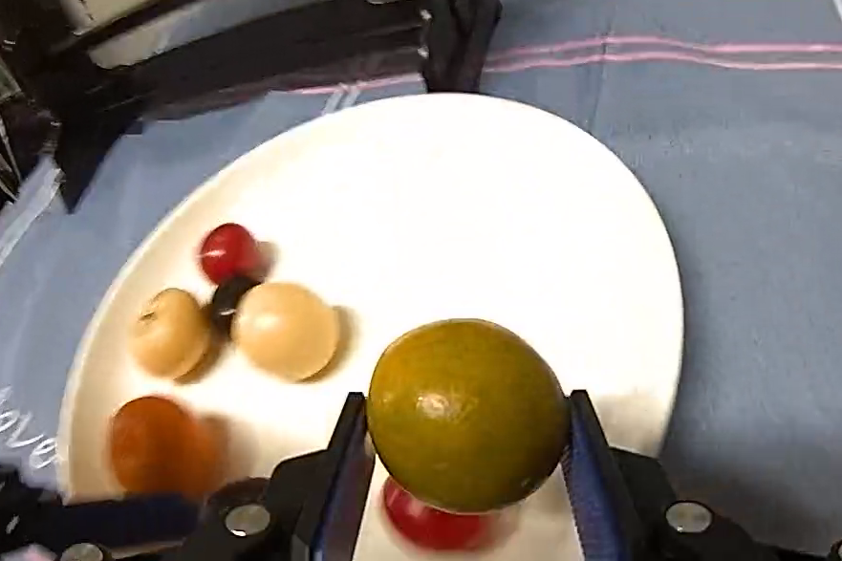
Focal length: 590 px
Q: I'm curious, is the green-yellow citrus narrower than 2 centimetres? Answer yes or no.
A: no
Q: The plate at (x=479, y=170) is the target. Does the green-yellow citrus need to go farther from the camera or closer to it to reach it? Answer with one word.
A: farther
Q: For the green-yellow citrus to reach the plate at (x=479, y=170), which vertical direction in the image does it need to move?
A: up
